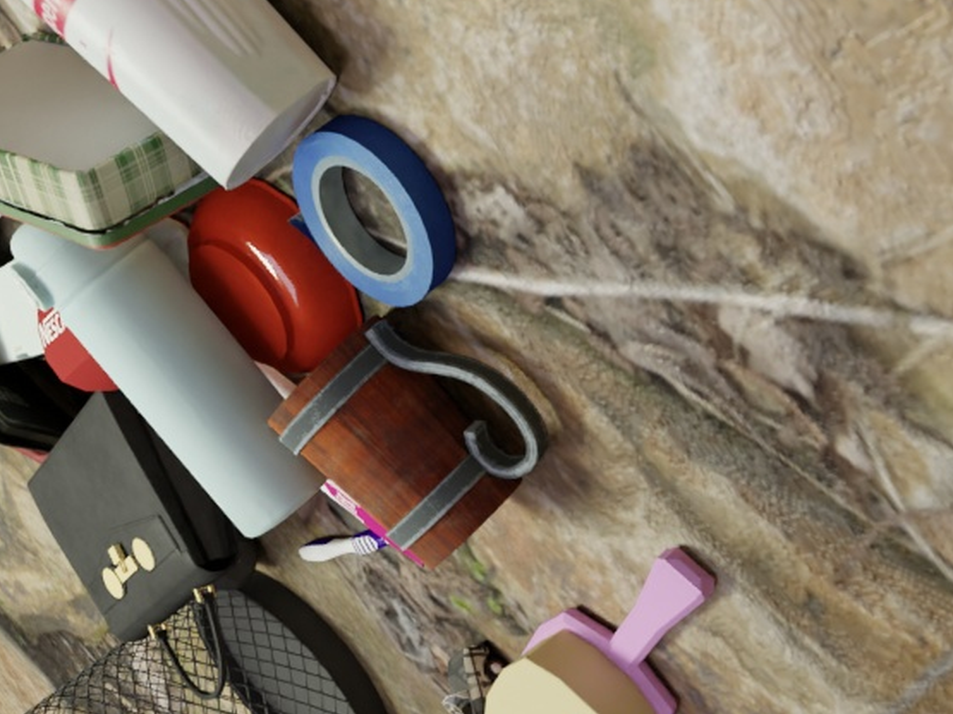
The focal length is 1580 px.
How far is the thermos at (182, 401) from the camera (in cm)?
84.7
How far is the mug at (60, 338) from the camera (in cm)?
93.3
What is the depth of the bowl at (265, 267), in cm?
85.1
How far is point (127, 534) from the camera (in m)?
1.00
